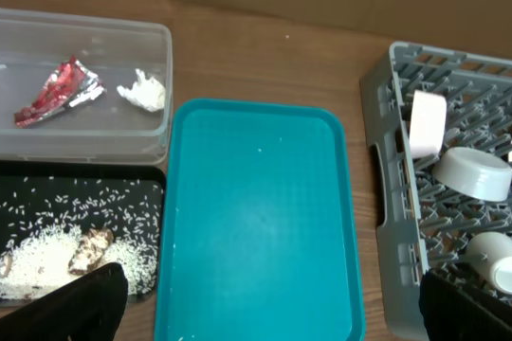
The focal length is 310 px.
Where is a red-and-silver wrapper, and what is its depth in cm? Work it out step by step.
Pixel: (72, 86)
Opposite edges: (16, 125), (91, 72)
Size in the image = sqrt((91 - 16)^2 + (125 - 72)^2) = 92 px
Actual size: about 13.6 cm
Depth = focal length * actual size / size in the image = 310 * 13.6 / 92 = 45.8 cm
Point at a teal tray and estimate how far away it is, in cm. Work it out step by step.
Pixel: (260, 278)
Opposite edges: (164, 220), (353, 220)
Size in the image = 353 - 164 = 189 px
Actual size: about 30.1 cm
Depth = focal length * actual size / size in the image = 310 * 30.1 / 189 = 49.4 cm
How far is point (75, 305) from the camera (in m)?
0.07
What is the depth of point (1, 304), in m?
0.39
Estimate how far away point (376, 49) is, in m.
0.68
